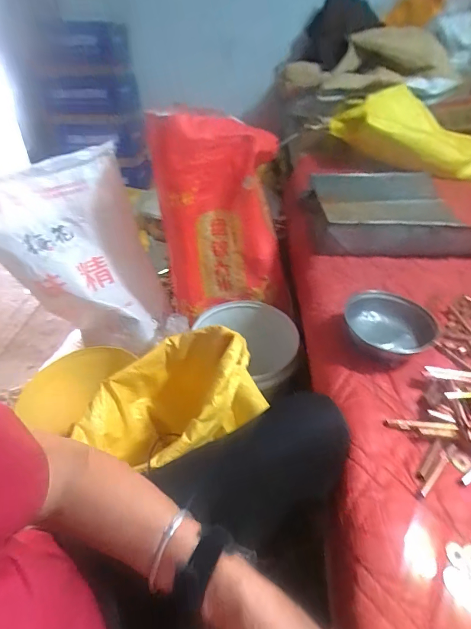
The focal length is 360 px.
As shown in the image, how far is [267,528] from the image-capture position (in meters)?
0.42

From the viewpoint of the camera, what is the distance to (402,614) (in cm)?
33.3

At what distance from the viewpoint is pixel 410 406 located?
500 millimetres

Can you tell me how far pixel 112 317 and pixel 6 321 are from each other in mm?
705

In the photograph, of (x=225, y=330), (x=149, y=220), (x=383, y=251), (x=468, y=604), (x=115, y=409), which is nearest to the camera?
(x=468, y=604)

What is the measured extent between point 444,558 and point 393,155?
1.15 metres

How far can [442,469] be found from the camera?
432 mm

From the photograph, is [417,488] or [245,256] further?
[245,256]

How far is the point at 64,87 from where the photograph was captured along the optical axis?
6.987 feet

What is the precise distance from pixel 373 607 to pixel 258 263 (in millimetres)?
684

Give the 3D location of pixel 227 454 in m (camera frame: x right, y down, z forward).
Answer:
(-0.010, 0.173, 0.440)

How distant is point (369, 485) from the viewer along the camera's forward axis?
41.7 cm

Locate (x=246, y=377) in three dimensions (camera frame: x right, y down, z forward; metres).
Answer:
(0.019, 0.109, 0.616)

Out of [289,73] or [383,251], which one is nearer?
[383,251]

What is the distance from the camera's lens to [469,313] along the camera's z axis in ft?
2.16

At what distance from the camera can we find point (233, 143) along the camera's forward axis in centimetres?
73.2

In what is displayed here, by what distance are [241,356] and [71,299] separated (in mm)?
593

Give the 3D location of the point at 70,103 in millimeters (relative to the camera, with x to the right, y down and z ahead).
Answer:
(-1055, -1347, 2276)

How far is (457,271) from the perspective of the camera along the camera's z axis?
75.0 centimetres

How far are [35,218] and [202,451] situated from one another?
2.501 feet

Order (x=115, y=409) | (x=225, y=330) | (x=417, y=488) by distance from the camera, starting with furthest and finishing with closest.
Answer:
(x=115, y=409)
(x=225, y=330)
(x=417, y=488)

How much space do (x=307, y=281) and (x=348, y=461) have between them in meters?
0.42

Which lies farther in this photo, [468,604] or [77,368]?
[77,368]
